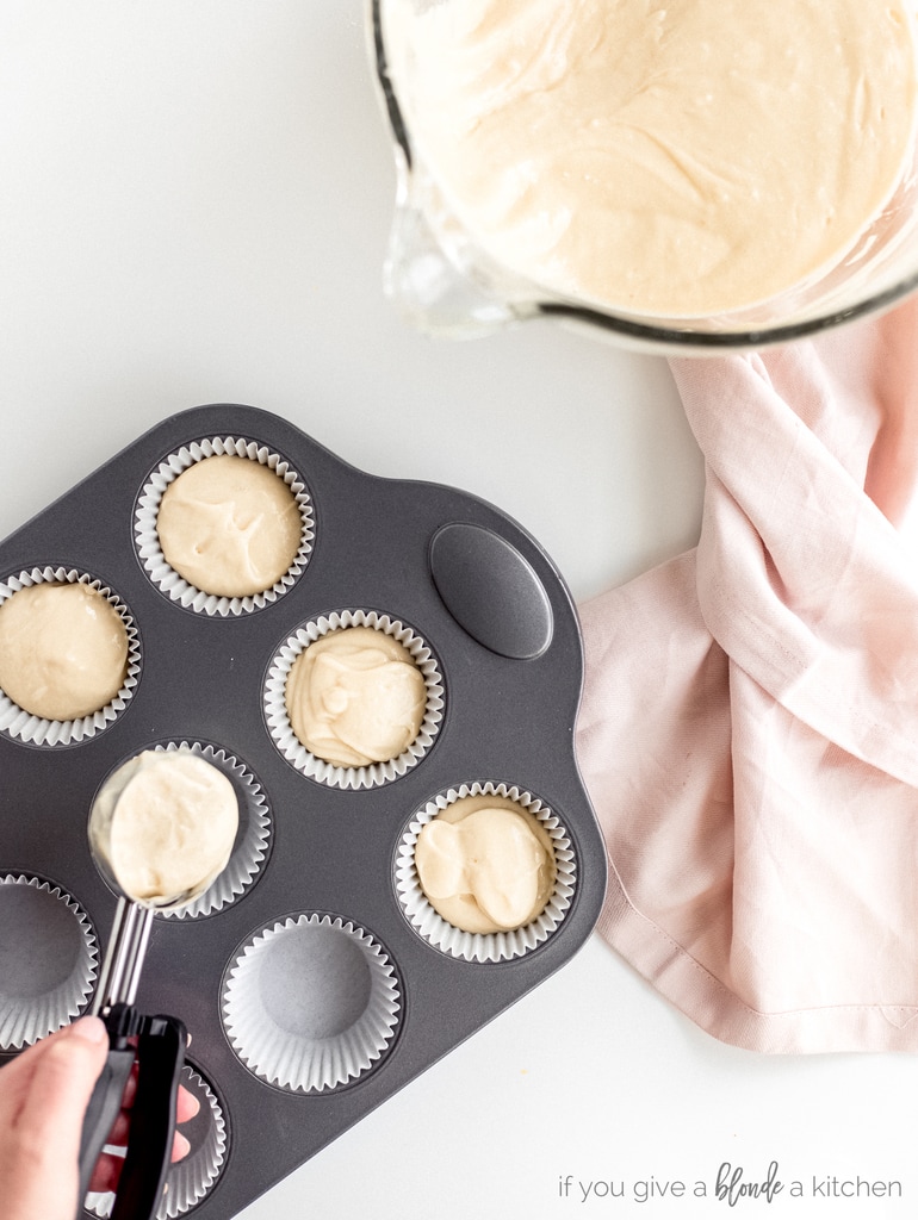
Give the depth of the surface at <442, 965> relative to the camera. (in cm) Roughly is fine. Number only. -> 60
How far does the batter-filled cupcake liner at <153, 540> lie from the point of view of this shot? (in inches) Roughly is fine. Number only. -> 24
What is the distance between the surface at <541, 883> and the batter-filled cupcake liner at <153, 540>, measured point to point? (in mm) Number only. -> 201
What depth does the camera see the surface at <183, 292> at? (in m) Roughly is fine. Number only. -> 0.64
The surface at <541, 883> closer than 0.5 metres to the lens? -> no
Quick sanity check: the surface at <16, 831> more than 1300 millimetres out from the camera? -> no
